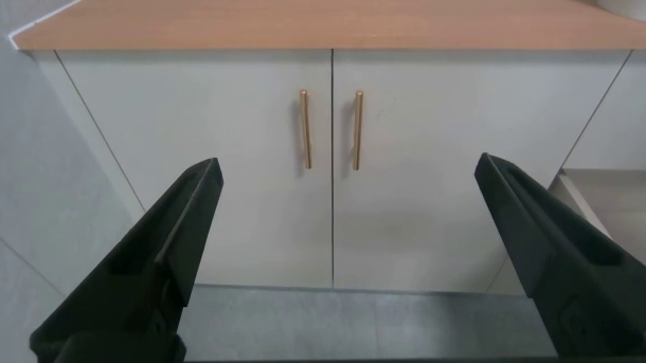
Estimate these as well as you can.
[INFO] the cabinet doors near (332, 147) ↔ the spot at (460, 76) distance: 234 millimetres
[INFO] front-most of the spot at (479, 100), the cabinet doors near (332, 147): the spot at (479, 100)
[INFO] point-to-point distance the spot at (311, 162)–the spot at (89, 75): 381 millimetres
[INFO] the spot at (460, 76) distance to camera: 502 millimetres
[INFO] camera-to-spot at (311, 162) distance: 637 millimetres
